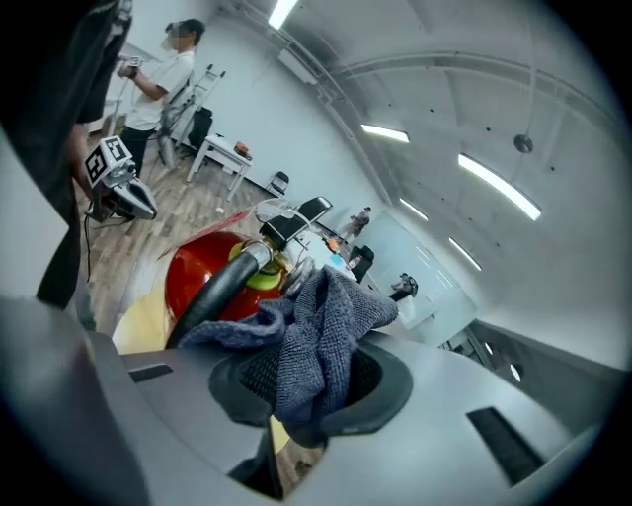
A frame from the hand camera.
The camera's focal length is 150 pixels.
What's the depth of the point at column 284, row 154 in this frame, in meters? 3.621 m
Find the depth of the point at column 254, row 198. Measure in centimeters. 329.1 cm
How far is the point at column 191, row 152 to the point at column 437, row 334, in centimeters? 842.5 cm
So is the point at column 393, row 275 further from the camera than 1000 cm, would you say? Nope
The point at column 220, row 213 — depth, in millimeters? 1995 mm
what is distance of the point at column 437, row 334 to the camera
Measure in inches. 141.7 in
